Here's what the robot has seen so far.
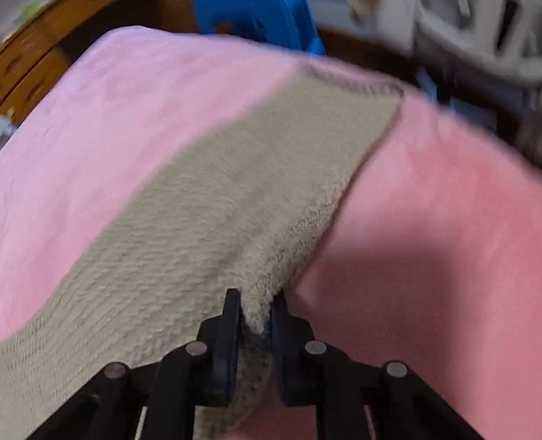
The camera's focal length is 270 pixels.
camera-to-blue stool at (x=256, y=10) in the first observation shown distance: 59.7 centimeters
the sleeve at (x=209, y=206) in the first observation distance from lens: 15.8 centimeters
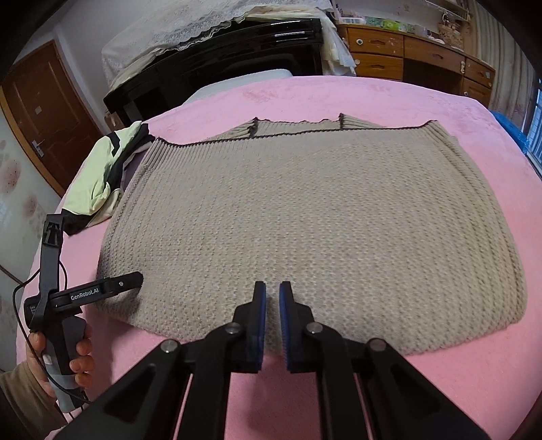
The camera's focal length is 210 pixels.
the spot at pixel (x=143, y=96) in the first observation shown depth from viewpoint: 23.9 centimeters
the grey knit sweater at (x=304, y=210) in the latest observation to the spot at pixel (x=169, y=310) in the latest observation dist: 16.5 centimeters
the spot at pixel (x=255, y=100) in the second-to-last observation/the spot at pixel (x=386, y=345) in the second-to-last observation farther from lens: the spot at pixel (x=255, y=100) in the second-to-last observation
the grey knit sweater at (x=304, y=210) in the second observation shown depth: 20.5 centimeters
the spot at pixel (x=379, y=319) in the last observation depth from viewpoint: 13.8 centimeters
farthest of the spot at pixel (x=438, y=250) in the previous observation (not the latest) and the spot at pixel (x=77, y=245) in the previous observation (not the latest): the spot at pixel (x=77, y=245) in the previous observation (not the latest)
